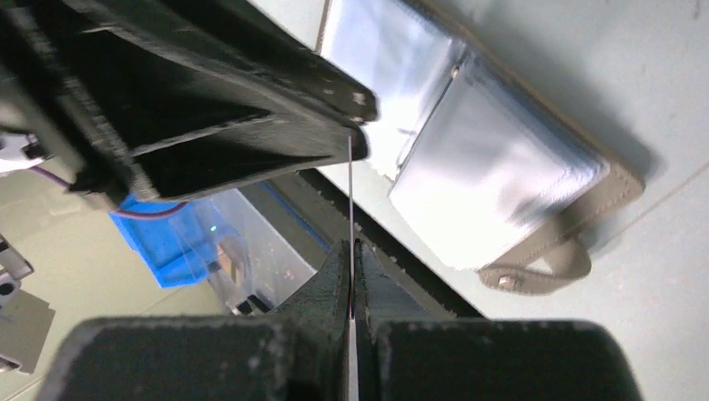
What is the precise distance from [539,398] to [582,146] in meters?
0.132

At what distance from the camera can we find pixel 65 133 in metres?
0.127

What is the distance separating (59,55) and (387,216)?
0.191 meters

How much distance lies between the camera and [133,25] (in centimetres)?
10.7

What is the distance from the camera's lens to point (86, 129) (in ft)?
0.414

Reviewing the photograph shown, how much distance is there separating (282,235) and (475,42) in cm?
30.7

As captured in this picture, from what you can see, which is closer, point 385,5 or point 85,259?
point 385,5

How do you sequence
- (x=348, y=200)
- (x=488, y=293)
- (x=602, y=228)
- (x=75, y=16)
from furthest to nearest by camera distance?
1. (x=348, y=200)
2. (x=488, y=293)
3. (x=602, y=228)
4. (x=75, y=16)

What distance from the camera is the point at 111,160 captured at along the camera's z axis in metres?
0.135

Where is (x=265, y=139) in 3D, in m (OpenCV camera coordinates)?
(-0.032, -0.022, 0.139)

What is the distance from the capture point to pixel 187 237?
70.4 centimetres

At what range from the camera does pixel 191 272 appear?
73.6cm

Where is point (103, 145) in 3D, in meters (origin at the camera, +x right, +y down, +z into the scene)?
(-0.084, -0.019, 0.129)

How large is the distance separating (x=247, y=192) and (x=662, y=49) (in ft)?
1.256

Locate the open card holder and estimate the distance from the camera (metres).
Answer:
[483,163], 0.165 metres

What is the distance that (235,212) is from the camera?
0.514 metres

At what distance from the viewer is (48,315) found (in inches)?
34.58

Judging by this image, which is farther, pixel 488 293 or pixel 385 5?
pixel 488 293
